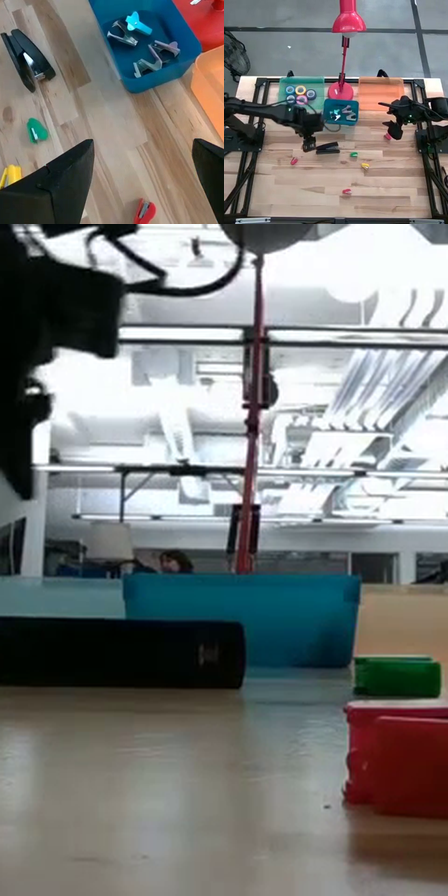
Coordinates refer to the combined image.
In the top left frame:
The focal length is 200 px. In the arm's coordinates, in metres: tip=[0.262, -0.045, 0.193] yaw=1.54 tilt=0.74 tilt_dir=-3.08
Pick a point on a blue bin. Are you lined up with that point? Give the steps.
Blue bin: at (142, 46)
Going straight down, the gripper lands at: (147, 175)
Offset right in the image ≈ 0.000 m
Offset up in the image ≈ 0.229 m
Image right, in the arm's axes = (cos(yaw), sin(yaw)) = (cos(1.54), sin(1.54)) = (0.031, 1.000)
Image up, in the arm's axes = (-sin(yaw), cos(yaw)) = (-1.000, 0.031)
Move = offset right · image right + offset up · image up = 0.000 · (0.031, 1.000) + 0.229 · (-1.000, 0.031) = (-0.229, 0.007) m
Goal = tip + move = (0.262, -0.045) + (-0.229, 0.007) = (0.033, -0.038) m
Distance to move = √((-0.229)² + 0.007²) = 0.229 m
Lined up (within 0.02 m)? 0.229 ≥ 0.02, so no
